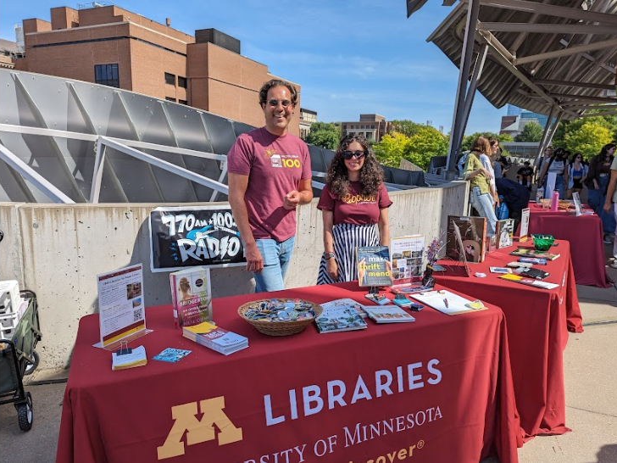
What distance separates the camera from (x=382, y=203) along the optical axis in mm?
3245

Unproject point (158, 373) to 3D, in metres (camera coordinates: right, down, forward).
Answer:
(-0.59, 0.56, 1.62)

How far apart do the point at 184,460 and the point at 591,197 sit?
10.2 meters

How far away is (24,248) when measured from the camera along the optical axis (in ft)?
11.1

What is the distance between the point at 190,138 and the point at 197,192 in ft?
7.82

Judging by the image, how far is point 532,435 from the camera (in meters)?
2.73

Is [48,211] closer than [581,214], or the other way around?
[48,211]

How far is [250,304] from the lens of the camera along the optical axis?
2.22 m

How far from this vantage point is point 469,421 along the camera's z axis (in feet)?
7.71

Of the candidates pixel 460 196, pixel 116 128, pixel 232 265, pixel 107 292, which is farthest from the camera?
pixel 116 128

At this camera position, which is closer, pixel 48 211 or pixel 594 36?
pixel 48 211

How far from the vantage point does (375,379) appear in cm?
205

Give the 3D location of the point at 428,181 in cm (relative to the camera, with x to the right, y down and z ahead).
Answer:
(450, -189, 1532)

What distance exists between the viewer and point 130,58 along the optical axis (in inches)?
1725

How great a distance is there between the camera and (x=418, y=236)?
2.82 meters

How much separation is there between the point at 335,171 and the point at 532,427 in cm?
224

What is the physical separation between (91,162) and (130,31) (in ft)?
142

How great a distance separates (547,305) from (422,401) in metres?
1.15

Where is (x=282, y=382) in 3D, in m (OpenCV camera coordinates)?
(-0.12, 0.68, 1.85)

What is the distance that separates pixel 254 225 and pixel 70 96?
26.1 ft

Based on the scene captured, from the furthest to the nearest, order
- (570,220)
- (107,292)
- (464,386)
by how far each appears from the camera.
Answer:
(570,220) > (464,386) > (107,292)

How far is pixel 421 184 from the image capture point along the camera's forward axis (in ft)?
43.3

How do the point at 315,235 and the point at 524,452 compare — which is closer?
the point at 524,452
